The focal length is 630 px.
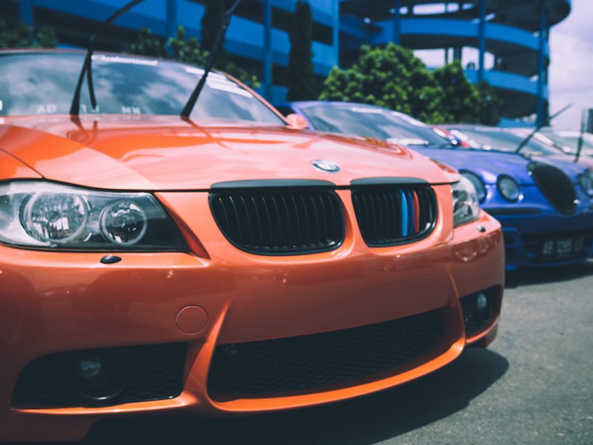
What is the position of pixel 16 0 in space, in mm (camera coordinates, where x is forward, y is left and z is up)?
(23455, 10415, 8256)

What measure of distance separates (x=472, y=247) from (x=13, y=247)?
5.05ft

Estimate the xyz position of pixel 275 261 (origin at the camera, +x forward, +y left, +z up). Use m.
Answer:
(1.80, 0.06, -0.11)

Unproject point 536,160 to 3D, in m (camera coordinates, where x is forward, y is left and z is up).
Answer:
(4.89, -1.88, 0.48)

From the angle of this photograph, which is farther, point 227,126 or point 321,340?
point 227,126

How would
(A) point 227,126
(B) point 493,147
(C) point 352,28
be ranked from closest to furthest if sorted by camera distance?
(A) point 227,126 < (B) point 493,147 < (C) point 352,28

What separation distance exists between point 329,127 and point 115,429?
3445mm

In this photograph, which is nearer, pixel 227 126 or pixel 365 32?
pixel 227 126

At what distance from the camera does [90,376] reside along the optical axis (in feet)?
5.55

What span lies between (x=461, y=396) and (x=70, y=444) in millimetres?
1413

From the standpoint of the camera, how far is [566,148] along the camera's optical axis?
8314 mm

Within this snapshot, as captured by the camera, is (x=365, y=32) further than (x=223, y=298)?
Yes

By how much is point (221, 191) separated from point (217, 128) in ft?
2.71

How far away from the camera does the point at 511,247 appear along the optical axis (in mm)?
4407

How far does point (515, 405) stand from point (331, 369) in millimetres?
819

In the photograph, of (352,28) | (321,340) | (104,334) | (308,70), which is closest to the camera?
(104,334)

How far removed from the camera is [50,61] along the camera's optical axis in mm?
3251

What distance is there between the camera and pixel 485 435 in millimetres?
2062

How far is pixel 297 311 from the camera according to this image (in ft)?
5.92

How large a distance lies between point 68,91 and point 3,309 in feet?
5.64

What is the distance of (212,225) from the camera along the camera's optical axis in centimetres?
178

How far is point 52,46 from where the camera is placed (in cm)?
1333

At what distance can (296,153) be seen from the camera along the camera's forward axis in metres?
2.18
